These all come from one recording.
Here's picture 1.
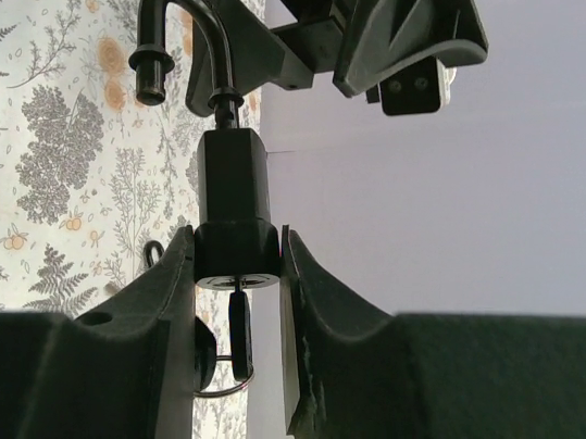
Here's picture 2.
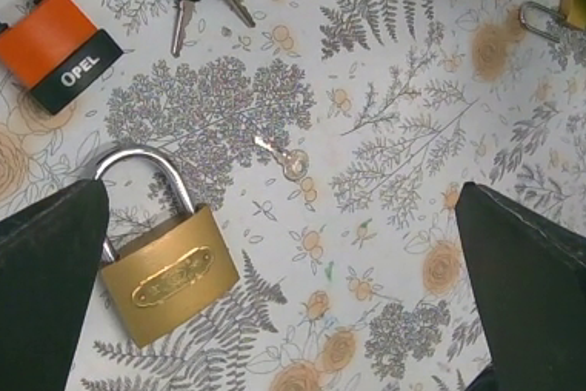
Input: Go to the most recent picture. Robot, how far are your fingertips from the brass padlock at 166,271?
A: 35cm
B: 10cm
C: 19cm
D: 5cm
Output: C
